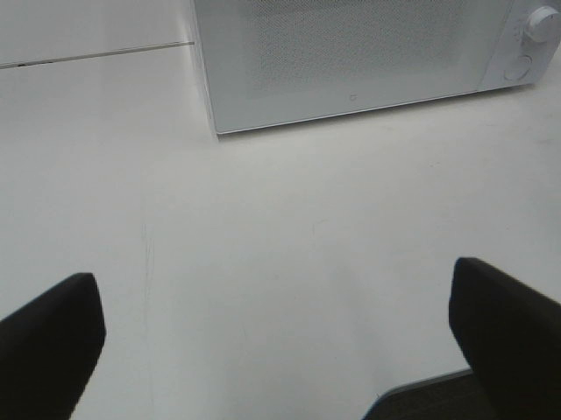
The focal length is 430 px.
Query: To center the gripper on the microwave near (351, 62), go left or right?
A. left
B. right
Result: B. right
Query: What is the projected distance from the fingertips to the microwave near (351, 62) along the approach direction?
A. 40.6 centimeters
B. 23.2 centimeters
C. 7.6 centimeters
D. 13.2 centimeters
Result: A. 40.6 centimeters
